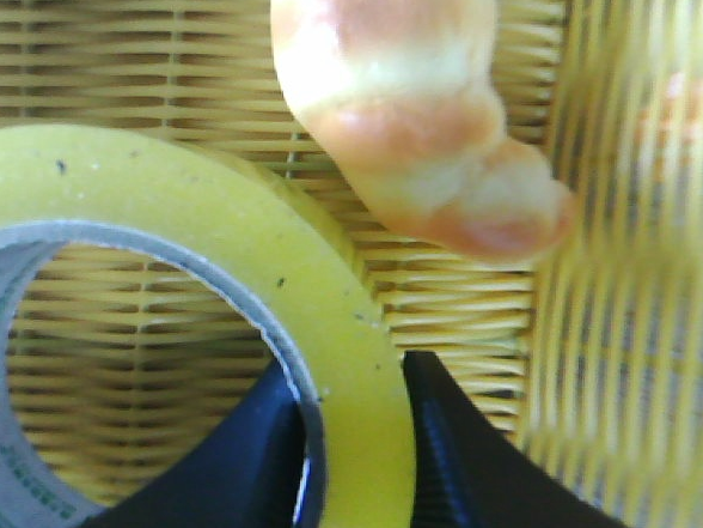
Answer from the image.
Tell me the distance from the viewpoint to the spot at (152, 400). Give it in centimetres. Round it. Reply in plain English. The spot at (152, 400) is at a depth of 17 cm.
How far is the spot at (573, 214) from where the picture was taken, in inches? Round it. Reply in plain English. The spot at (573, 214) is at a depth of 6 in.
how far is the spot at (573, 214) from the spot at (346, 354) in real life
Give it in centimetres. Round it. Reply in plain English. In the real scene, the spot at (346, 354) and the spot at (573, 214) are separated by 8 cm, point to point.
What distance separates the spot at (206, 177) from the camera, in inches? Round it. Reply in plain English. From where the picture was taken, the spot at (206, 177) is about 3 in away.
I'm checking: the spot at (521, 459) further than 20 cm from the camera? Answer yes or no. no
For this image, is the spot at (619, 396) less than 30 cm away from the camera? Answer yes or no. yes
